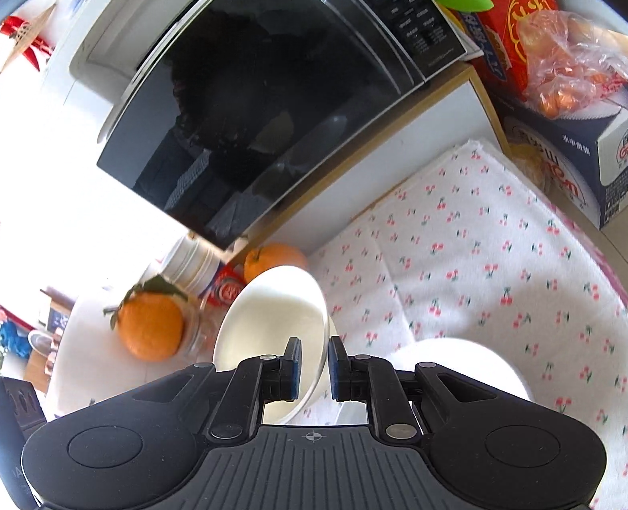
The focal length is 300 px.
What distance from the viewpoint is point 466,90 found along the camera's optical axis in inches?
13.20

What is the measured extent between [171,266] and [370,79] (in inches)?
14.45

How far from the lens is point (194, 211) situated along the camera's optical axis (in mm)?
372

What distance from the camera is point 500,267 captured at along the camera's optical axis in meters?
0.248

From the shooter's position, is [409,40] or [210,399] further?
[409,40]

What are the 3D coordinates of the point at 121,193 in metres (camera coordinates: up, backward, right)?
(0.134, -0.523, -0.402)

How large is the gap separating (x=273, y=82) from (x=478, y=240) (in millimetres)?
277

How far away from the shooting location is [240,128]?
314mm

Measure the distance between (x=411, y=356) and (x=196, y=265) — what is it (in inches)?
12.99

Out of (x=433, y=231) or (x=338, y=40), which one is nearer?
(x=338, y=40)

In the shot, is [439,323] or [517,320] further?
[439,323]

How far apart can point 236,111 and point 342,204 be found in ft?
0.700

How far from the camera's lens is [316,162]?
1.154 ft

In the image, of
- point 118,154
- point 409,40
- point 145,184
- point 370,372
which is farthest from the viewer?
point 145,184

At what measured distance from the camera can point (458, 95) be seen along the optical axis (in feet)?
1.115

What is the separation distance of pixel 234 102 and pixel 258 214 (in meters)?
0.152

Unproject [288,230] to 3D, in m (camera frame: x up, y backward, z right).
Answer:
(0.039, -0.467, -0.040)

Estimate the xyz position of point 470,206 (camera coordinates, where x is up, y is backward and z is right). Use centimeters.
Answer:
(5.8, -30.9, 18.1)

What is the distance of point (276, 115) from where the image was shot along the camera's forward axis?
310mm

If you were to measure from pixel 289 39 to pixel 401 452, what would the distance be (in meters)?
0.342

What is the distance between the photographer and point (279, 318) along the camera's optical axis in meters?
0.194

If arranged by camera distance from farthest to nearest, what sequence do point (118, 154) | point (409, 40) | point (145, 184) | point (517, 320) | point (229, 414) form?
point (145, 184) > point (118, 154) > point (409, 40) > point (517, 320) > point (229, 414)

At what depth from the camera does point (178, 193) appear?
1.153ft
